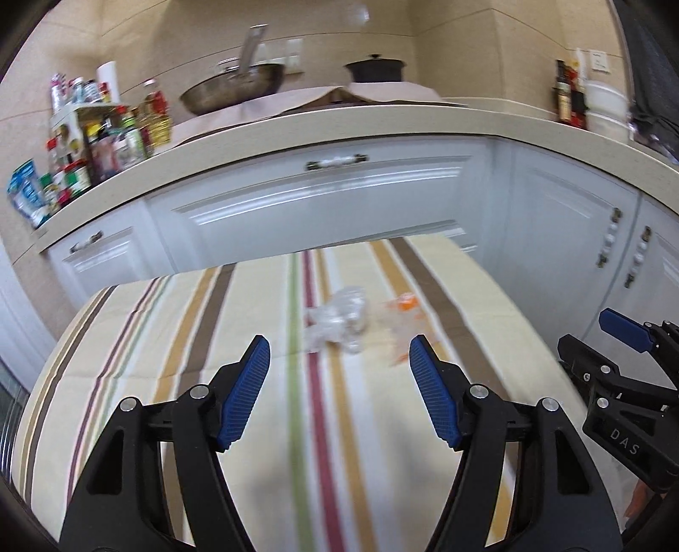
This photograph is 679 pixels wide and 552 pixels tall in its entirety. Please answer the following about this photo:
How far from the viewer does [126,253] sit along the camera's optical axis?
1.435ft

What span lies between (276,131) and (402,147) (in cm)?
25.2

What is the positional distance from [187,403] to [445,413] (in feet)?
0.267

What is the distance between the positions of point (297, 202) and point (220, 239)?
178mm

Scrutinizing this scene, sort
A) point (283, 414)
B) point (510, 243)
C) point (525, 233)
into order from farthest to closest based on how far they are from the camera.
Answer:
point (510, 243) → point (525, 233) → point (283, 414)

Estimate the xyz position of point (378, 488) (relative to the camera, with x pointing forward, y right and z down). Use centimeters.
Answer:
(13.9, 2.7, 15.0)

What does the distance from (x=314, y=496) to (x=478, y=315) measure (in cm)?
24.0

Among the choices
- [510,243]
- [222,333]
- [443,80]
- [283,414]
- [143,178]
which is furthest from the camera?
[443,80]

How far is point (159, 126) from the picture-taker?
21.63 inches

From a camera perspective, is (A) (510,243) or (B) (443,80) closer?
(A) (510,243)

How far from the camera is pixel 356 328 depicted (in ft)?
0.781

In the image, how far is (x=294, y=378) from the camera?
230 millimetres

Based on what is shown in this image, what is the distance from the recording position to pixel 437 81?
75.6 cm

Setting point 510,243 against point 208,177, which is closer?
point 208,177

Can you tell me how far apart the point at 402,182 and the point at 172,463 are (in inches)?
23.50

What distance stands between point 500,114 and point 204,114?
715 mm

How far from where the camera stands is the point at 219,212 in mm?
470

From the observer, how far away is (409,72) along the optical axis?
0.840 m

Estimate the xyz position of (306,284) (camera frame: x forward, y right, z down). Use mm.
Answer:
(350, -44, 12)

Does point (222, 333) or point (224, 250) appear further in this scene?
point (224, 250)

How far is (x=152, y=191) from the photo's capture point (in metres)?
0.399

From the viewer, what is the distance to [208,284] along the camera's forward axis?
38.3 cm

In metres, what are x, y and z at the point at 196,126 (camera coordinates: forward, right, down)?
(0.484, -0.341, -0.354)
